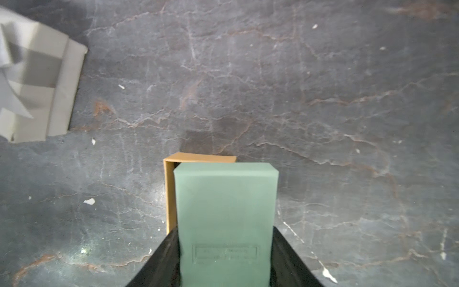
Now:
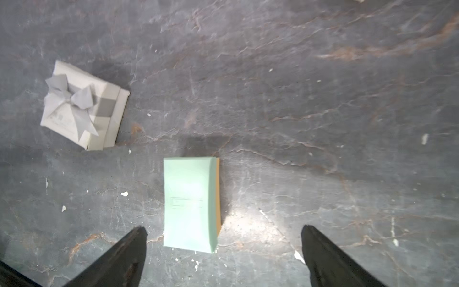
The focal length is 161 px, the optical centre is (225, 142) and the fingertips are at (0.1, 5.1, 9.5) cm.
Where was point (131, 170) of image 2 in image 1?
[98, 169]
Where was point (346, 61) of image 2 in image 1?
[424, 21]
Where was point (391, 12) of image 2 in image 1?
out of view
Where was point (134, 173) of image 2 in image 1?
[103, 174]
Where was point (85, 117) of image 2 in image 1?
[2, 85]
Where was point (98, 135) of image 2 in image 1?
[31, 117]
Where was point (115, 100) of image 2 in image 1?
[60, 59]
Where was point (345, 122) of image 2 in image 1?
[409, 110]
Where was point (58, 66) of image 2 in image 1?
out of view
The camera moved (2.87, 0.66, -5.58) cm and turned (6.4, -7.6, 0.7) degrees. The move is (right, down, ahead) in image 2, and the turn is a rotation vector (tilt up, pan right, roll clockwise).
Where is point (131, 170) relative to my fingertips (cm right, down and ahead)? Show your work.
Same point in image 1: (98, 169)
Lens distortion: small
Corrected for the turn = (98, 169) rotated by (-6.4, 7.6, -0.7) degrees = (127, 186)
Disparity in y = 186 − 170 = 16 px
Pixels from centre = 186 − 142 = 44 px
Depth = (focal length × move down − pixels from centre × move ahead) ÷ disparity = (161 × 0.66 − 44 × (-5.58)) ÷ 16 = (106.26 − (-245.52)) ÷ 16 = 351.78 ÷ 16 = 22.0 cm
Right of the camera ≈ -12.8 cm
Down from the camera ≈ 3.6 cm
Offset = (right, down, depth) − fingertips = (-12.8, 3.6, 22.0) − (0.1, 5.1, 9.5) = (-12.9, -1.5, 12.5) cm
Between the fingers? no
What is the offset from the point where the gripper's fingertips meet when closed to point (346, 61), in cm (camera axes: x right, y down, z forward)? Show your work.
Same point in image 1: (424, 21)
Lens distortion: small
Corrected for the turn = (424, 21) rotated by (-6.4, 7.6, -0.7) degrees = (465, 25)
Disparity in x = 465 − 346 = 119 px
Pixels from centre = 465 − 225 = 240 px
Depth = (focal length × move right − pixels from centre × move ahead) ÷ disparity = (161 × 2.87 − 240 × (-5.58)) ÷ 119 = (462.07 − (-1339.2)) ÷ 119 = 1801.27 ÷ 119 = 15.1 cm
Right of the camera ≈ 11.4 cm
Down from the camera ≈ -7.1 cm
Offset = (right, down, depth) − fingertips = (11.4, -7.1, 15.1) − (0.1, 5.1, 9.5) = (11.3, -12.2, 5.6) cm
Between the fingers? no
